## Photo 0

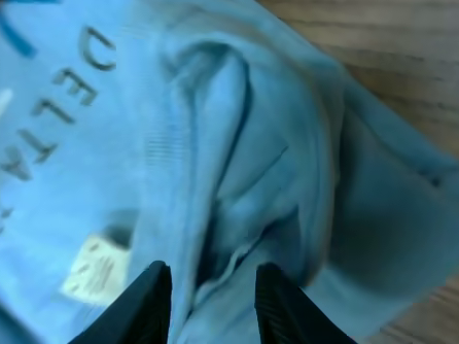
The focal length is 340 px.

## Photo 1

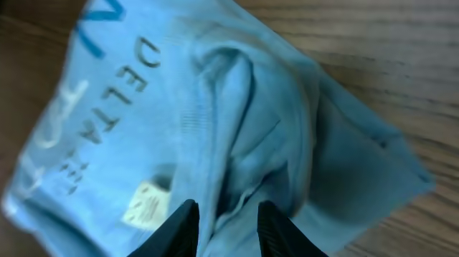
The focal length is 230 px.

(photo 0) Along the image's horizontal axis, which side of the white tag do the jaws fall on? right
